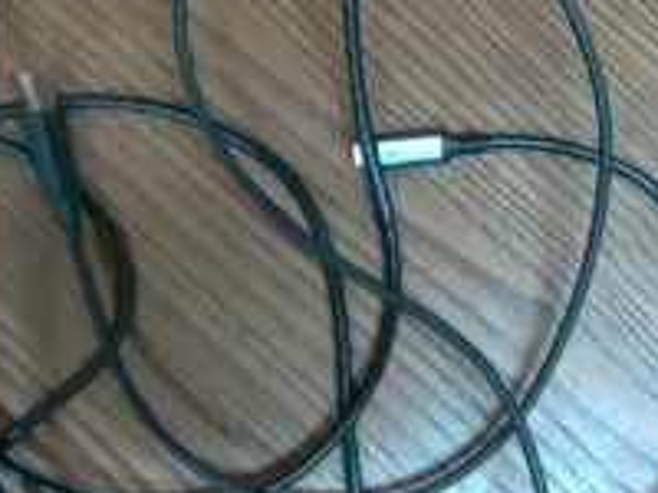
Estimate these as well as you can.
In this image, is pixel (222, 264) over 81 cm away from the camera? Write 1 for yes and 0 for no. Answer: 0
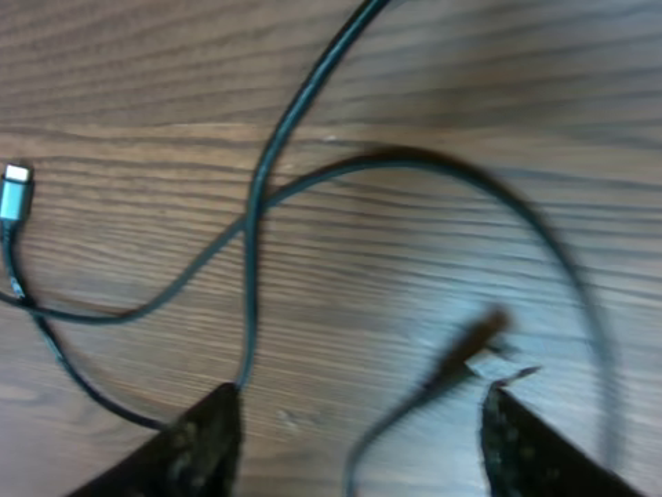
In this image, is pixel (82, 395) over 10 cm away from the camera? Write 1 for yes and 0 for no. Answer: 1
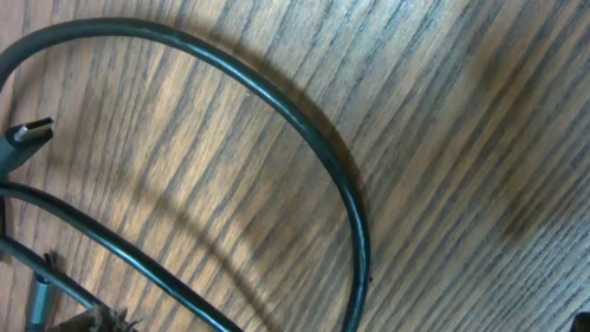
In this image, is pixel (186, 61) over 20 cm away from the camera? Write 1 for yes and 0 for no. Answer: 0
